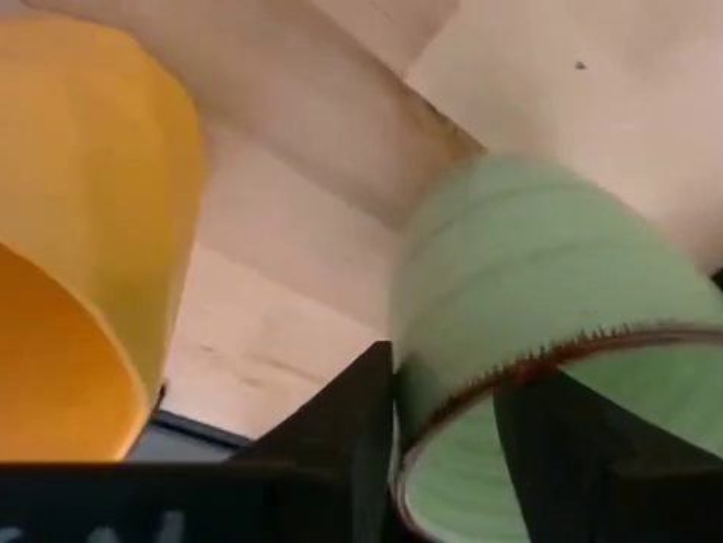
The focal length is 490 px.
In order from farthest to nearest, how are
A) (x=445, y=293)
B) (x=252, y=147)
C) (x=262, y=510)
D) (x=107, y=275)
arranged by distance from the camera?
(x=252, y=147), (x=445, y=293), (x=107, y=275), (x=262, y=510)

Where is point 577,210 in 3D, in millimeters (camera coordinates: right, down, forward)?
(54, -15, 118)

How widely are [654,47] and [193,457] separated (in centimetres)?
27.6

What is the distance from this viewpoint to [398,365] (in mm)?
109

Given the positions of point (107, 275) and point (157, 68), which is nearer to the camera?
point (107, 275)

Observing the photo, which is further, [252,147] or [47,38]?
[252,147]

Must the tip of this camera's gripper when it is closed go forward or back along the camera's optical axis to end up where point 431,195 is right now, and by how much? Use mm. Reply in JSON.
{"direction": "forward", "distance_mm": 62}

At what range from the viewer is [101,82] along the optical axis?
11.5 centimetres

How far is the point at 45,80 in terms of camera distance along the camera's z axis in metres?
0.10

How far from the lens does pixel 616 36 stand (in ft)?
0.49

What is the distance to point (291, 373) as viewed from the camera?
237mm

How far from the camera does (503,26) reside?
0.15 metres

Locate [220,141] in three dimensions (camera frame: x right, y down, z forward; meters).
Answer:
(-0.047, -0.044, 0.167)

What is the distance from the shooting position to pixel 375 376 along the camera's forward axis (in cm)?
8.4

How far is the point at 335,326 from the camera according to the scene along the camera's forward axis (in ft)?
0.72

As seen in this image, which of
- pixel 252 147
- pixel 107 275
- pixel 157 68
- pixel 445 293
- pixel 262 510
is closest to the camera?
pixel 262 510

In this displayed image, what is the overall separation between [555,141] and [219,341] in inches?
6.40

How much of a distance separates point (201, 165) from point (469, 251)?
93 mm

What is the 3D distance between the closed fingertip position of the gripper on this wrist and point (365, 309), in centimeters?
10.8

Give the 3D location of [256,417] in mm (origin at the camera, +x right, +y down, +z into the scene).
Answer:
(-53, 75, 256)

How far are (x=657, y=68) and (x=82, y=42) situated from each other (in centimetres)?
17.1

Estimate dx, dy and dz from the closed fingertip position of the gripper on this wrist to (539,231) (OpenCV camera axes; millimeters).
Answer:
(23, -29, 5)

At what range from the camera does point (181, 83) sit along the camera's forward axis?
0.16m

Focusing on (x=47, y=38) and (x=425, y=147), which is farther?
(x=425, y=147)

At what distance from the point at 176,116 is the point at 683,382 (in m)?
0.15

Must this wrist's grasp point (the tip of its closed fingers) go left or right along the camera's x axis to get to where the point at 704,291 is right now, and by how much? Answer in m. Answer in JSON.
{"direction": "right", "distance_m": 0.055}

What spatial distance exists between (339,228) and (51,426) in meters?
0.11
